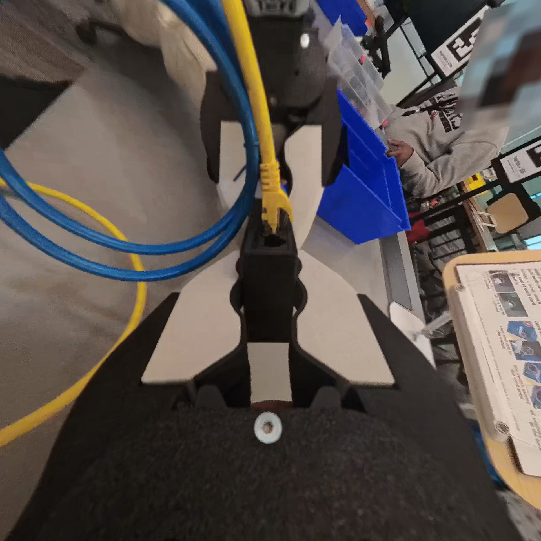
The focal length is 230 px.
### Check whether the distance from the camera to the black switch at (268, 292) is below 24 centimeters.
yes

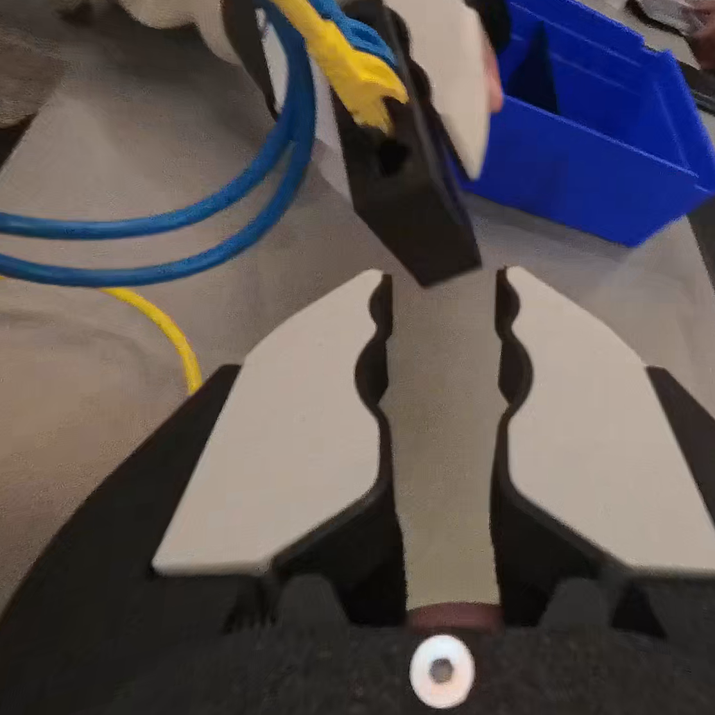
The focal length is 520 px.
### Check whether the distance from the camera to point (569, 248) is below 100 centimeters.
yes

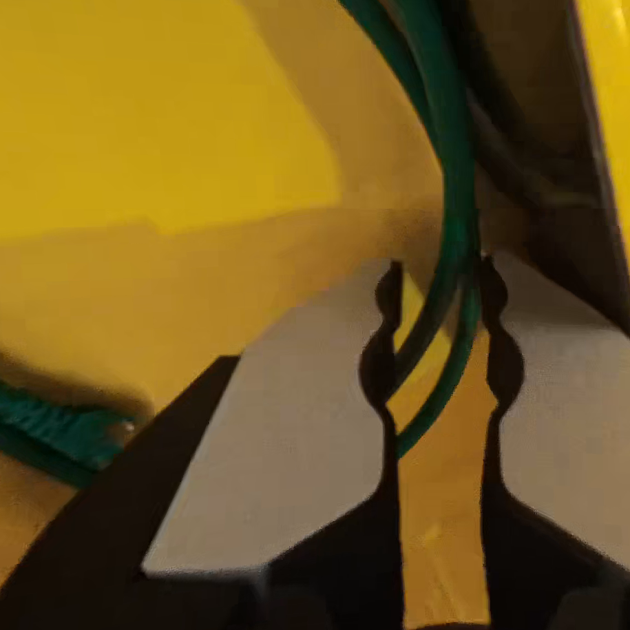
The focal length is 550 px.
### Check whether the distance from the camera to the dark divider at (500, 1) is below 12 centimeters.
yes

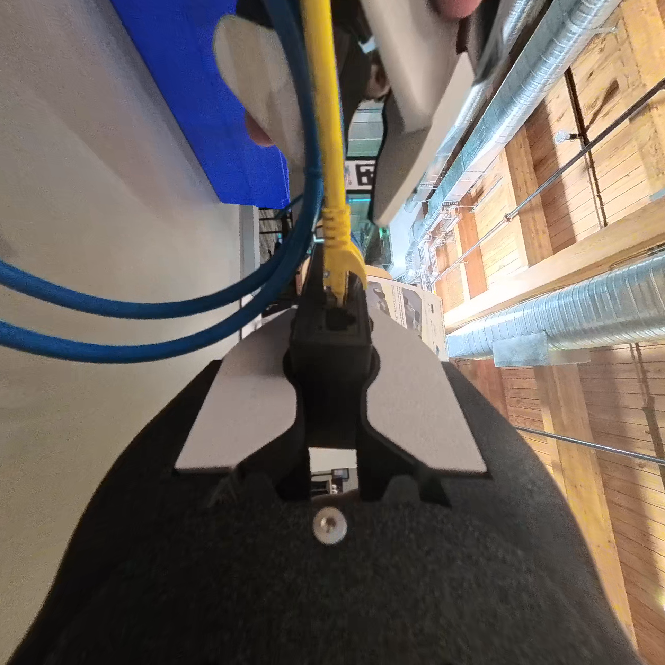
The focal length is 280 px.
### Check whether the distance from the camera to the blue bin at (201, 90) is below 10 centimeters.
no

